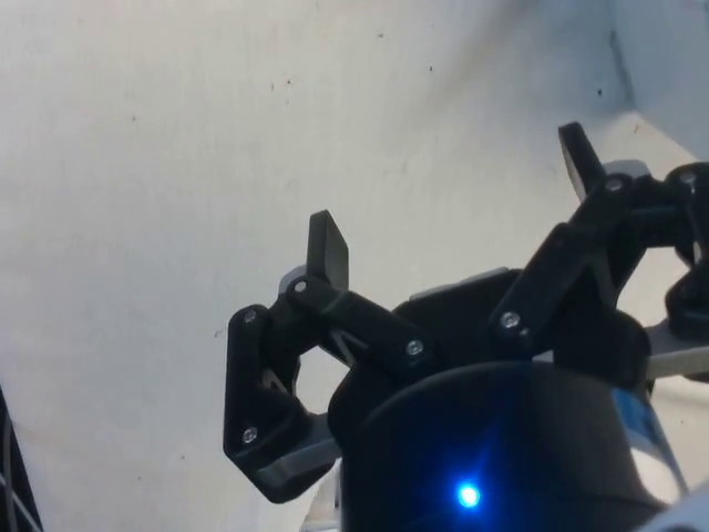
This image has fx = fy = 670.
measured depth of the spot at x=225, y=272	0.639 meters
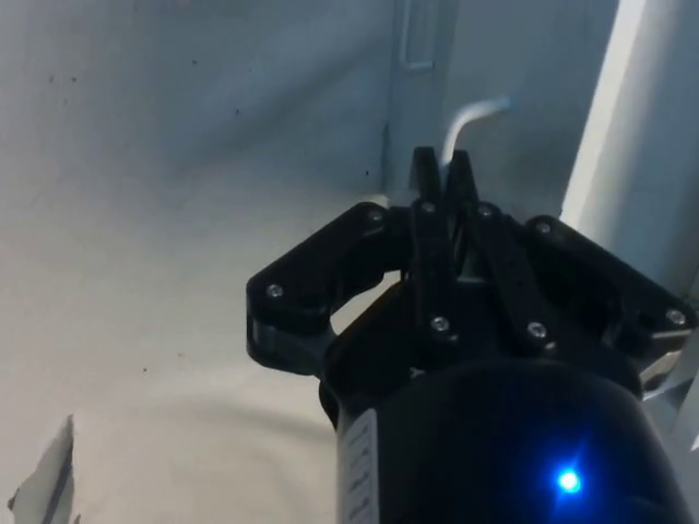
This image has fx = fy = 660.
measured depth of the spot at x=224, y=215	0.559 meters
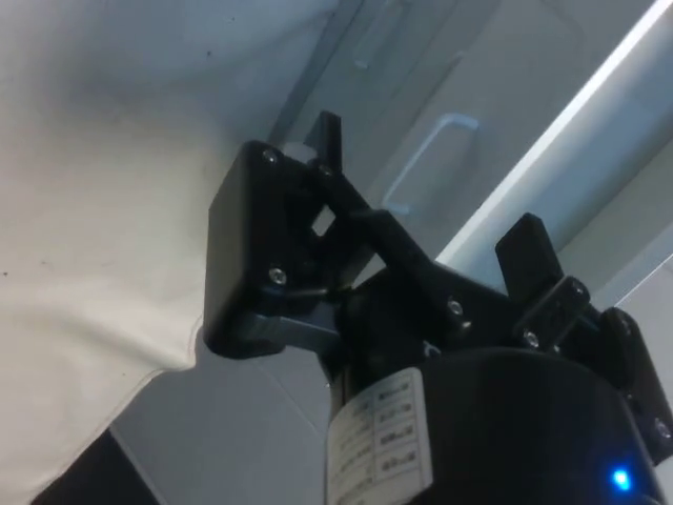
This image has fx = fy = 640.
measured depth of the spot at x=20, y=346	0.638 meters
